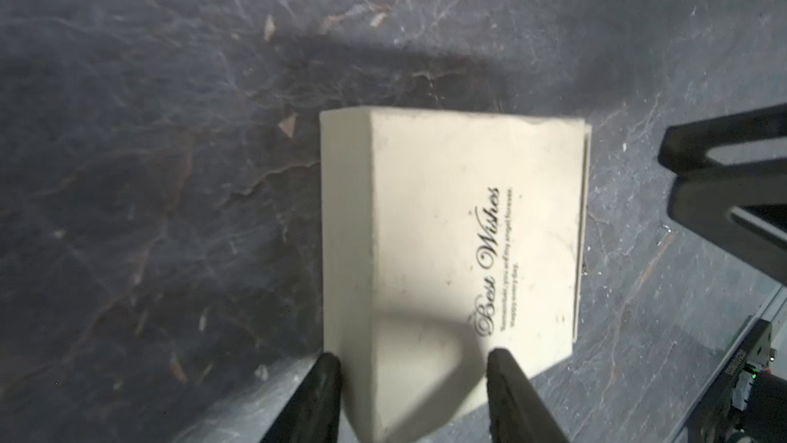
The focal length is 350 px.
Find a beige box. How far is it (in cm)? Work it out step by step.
Location: (454, 194)
Endpoints: (455, 112), (455, 417)
Size in the image = 417 - 112 = 305 px
True size ~ 7.5 cm
Depth = focal length * true size / size in the image = 350 * 7.5 / 305 = 8.6 cm
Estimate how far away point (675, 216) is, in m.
0.118
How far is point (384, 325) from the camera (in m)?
0.079
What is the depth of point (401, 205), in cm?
7.9
